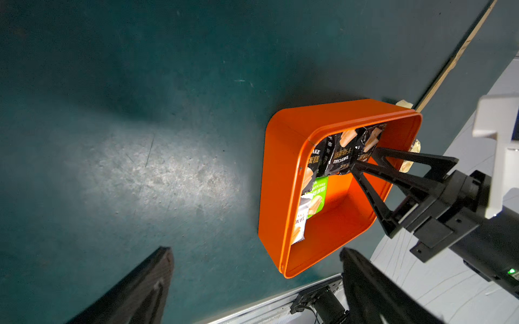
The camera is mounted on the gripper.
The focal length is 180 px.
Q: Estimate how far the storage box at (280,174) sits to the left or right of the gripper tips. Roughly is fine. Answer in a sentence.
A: The side offset from the fingertips to the storage box at (280,174) works out to 2 centimeters right.
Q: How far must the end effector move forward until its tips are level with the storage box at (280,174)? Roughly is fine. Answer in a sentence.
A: In the gripper's forward direction, the gap from the tips to the storage box at (280,174) measures 8 centimeters.
